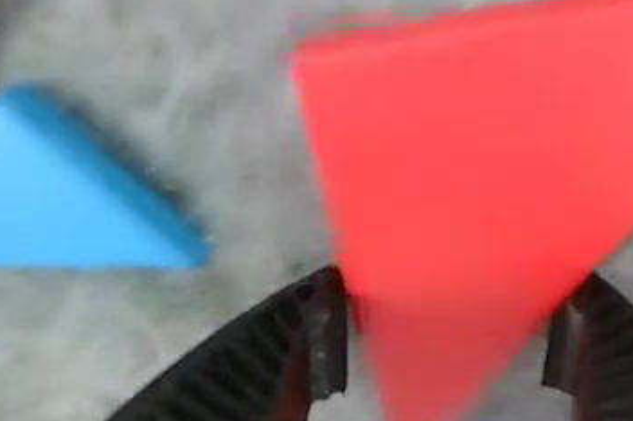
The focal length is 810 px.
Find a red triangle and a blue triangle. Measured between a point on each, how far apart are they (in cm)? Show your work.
Red triangle: at (493, 144), depth ≈ 10.6 cm
Blue triangle: at (26, 193), depth ≈ 10.8 cm
Offset in the image plane ≈ 6.2 cm
Depth offset = 10.8 - 10.6 = 0.2 cm
Straight-line distance = √(offset in the image plane² + depth offset²) = √(6.2² + 0.2²) = 6.2 cm
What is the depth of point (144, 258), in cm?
11.3
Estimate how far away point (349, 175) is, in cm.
11.0
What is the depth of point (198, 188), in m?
0.117
